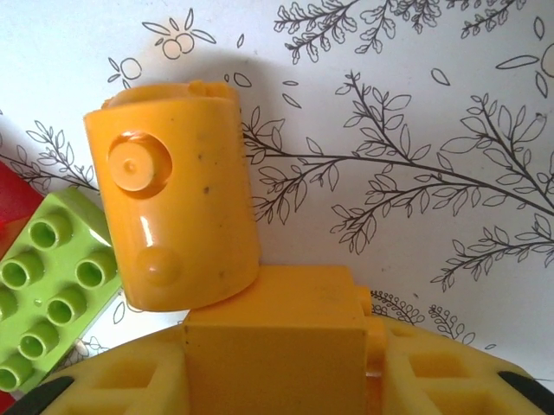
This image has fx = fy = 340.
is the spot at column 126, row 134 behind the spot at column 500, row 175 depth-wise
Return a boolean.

False

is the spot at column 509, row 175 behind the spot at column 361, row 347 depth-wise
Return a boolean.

True

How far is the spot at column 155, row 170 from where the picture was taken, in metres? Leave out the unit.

0.065

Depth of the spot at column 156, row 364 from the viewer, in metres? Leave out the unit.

0.068

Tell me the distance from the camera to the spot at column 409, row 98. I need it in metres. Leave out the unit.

0.085

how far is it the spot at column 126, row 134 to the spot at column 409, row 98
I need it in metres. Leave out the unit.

0.067

